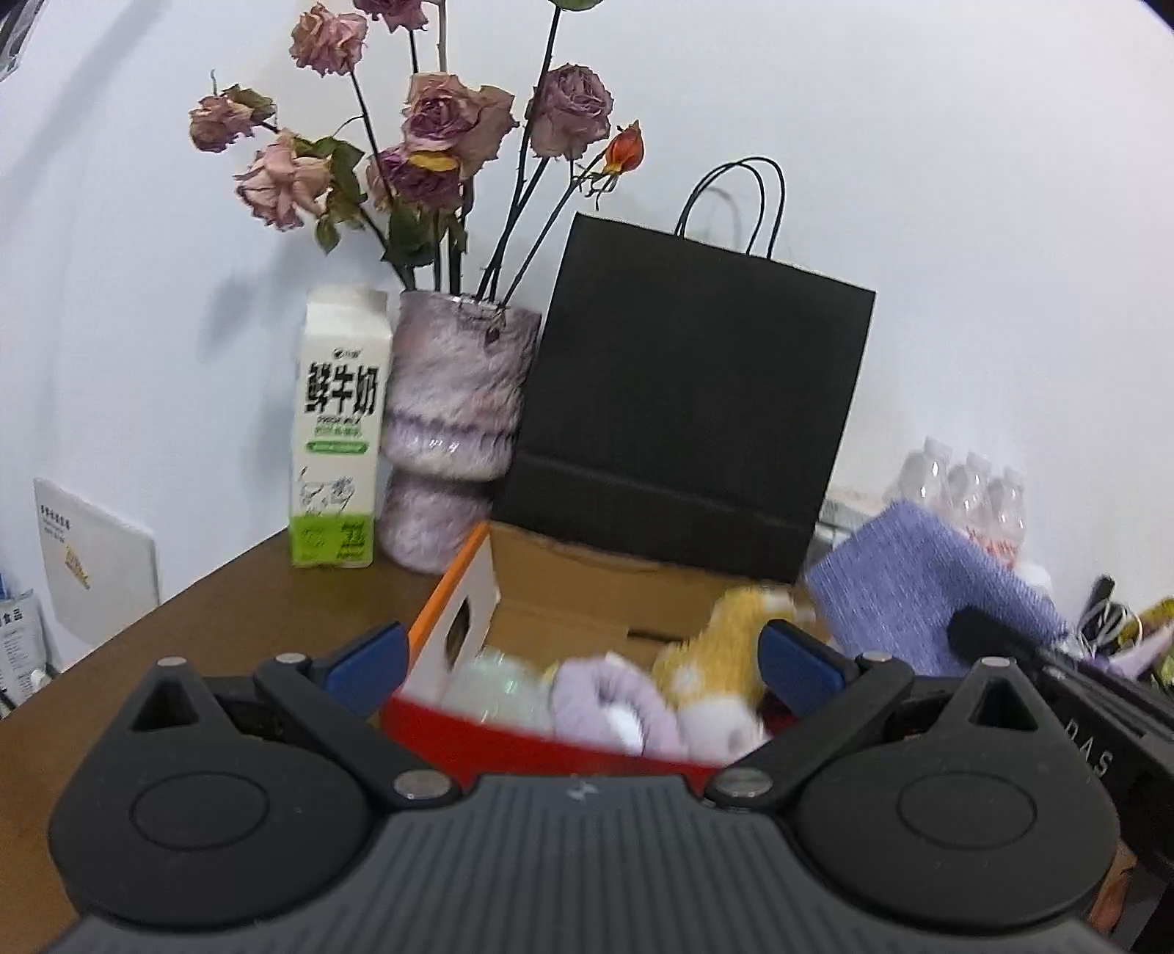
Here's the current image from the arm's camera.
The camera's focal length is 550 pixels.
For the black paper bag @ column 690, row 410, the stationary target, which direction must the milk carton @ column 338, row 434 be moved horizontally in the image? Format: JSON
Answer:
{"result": "right"}
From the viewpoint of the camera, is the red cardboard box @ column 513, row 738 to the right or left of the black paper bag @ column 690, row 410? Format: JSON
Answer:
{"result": "left"}
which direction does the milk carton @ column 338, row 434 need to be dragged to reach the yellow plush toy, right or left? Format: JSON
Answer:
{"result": "right"}
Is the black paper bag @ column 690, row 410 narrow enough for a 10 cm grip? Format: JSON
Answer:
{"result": false}
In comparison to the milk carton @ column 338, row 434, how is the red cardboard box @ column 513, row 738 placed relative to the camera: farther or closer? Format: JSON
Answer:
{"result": "closer"}
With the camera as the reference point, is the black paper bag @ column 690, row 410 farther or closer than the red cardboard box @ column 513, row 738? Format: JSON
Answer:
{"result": "farther"}
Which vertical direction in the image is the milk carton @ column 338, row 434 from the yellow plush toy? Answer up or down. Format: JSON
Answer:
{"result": "up"}
